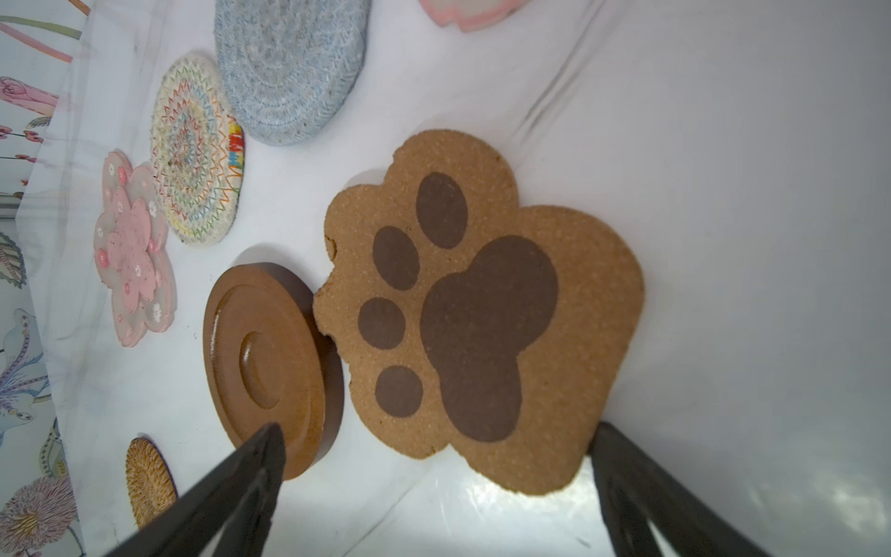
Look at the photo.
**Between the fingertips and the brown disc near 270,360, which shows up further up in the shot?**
the brown disc near 270,360

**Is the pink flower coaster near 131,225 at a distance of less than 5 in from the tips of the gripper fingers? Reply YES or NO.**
NO

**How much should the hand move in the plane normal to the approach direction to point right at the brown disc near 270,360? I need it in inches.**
left 3.3, down 1.1

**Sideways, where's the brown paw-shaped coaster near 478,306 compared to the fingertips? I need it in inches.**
right 0.6

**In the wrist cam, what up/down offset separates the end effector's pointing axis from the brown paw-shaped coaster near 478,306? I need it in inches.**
up 1.1

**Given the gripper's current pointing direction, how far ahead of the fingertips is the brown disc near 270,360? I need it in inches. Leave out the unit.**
2.5

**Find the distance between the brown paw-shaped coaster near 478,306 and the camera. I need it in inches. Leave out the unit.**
4.2

